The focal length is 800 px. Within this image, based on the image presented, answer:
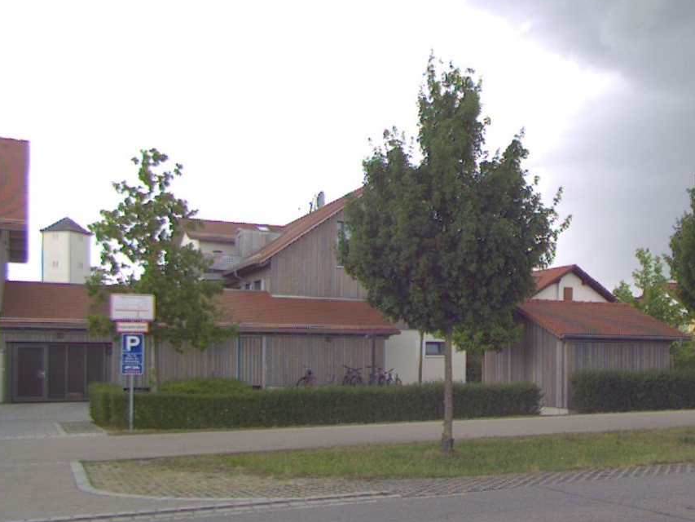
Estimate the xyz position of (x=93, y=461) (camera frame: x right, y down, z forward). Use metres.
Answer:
(-3.57, 2.76, 11.97)

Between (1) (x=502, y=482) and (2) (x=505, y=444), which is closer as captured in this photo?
(1) (x=502, y=482)

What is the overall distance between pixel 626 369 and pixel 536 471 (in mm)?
13248

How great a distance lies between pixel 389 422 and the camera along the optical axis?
17.0 meters

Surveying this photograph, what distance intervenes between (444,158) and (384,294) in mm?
2308

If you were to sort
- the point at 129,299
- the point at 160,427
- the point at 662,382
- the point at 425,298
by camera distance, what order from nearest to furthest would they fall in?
1. the point at 425,298
2. the point at 160,427
3. the point at 129,299
4. the point at 662,382

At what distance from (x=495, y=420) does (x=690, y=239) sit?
220 inches

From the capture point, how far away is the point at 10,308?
32021 millimetres

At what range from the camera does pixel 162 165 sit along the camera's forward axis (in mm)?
19250

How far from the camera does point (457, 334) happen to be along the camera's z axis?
24393 mm

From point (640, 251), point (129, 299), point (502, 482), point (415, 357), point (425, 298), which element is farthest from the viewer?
point (415, 357)

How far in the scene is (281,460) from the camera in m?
11.9

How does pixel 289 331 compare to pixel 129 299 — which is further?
pixel 289 331

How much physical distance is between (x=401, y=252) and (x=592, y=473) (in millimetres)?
4742

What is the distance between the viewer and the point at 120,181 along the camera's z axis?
62.3 feet

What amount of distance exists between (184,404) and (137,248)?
3665 millimetres

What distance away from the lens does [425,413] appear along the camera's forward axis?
18.6 metres

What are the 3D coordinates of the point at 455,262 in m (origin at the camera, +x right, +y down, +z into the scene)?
(1.72, 0.02, 12.57)

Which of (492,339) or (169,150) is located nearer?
(169,150)

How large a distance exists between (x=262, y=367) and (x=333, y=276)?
7194 mm

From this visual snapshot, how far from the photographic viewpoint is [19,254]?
42561mm

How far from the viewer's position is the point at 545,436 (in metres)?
15.0

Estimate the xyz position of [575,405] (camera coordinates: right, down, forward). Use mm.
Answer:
(6330, 3840, 21464)
